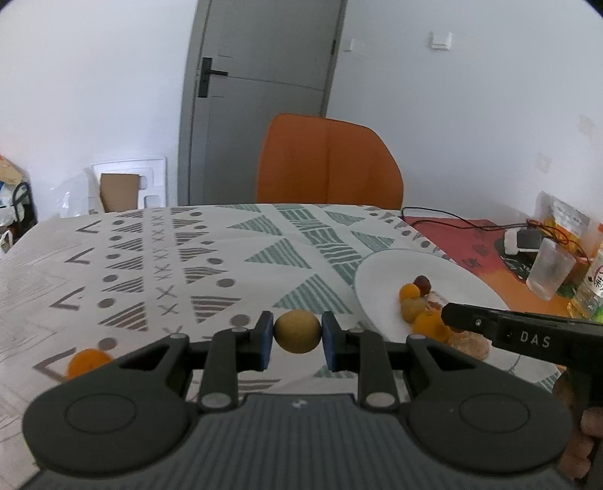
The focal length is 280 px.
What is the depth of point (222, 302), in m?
0.26
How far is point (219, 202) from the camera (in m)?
1.68
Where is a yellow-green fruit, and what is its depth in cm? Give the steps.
Location: (298, 327)
Edges: (297, 310), (297, 353)
Apparent span = 353 - 310 = 43 px
True span ≈ 2.2 cm
Distance from the camera = focal length × true span / apparent span = 280 × 2.2 / 43 = 14.3 cm
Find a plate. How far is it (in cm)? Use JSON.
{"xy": [386, 271], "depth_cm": 32.1}
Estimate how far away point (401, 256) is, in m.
0.34
